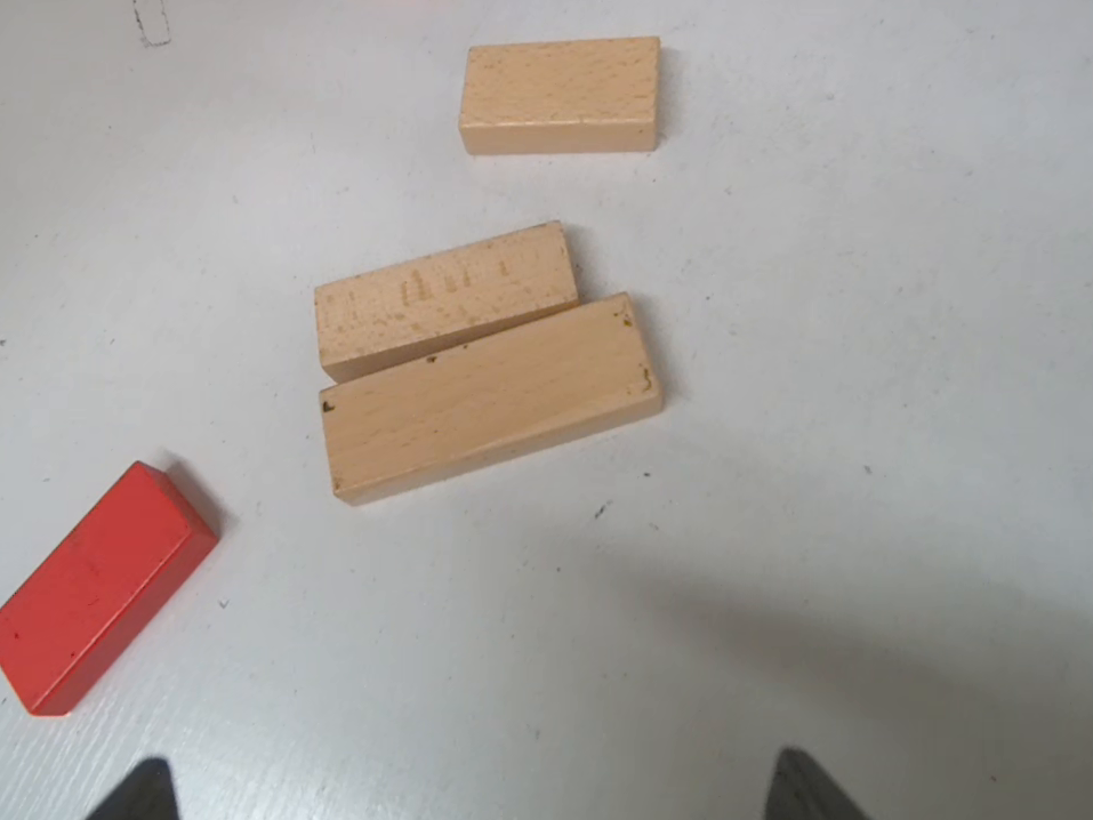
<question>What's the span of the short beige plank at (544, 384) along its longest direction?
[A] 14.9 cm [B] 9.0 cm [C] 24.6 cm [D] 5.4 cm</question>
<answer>[B]</answer>
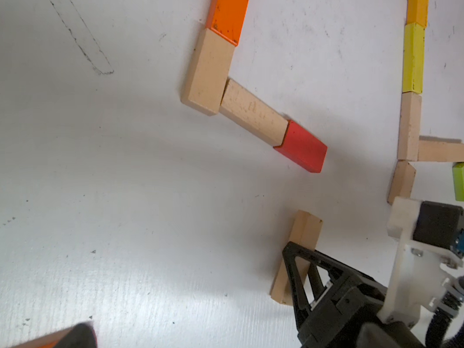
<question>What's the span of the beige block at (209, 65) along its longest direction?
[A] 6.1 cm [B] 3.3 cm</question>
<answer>[A]</answer>
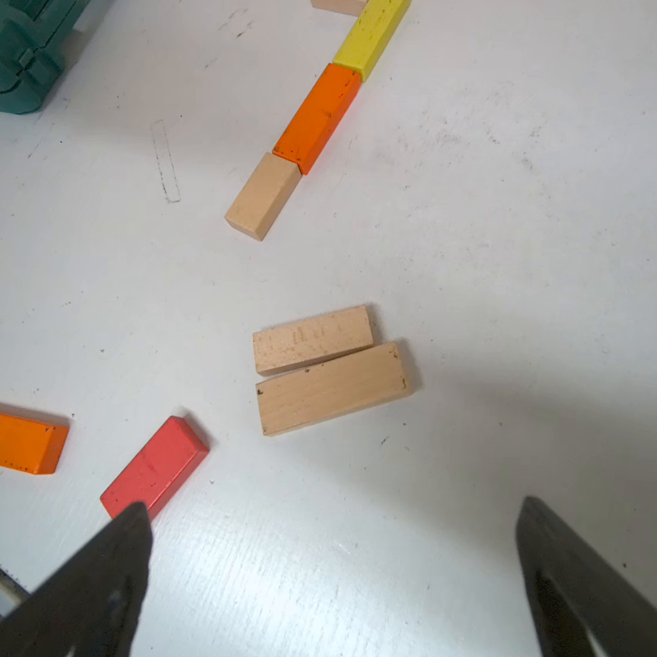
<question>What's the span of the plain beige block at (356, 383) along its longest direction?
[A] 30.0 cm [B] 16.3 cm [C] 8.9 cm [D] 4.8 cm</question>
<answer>[C]</answer>
